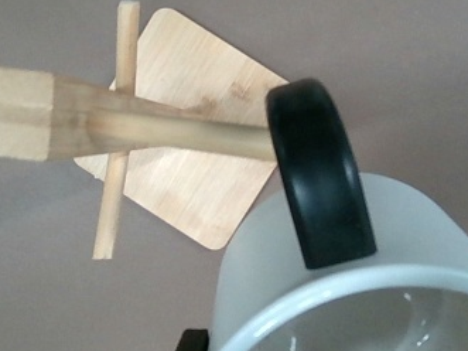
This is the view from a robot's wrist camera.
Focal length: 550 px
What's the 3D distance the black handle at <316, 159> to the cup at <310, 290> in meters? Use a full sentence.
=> The actual distance between the black handle at <316, 159> and the cup at <310, 290> is close to 0.027 m.
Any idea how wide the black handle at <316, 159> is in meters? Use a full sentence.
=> From the image, the width of the black handle at <316, 159> is estimated at 0.016 m.
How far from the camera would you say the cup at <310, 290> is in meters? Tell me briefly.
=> The cup at <310, 290> is at a depth of 0.111 m.
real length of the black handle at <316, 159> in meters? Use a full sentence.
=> The longest side of the black handle at <316, 159> is approximately 0.042 m.
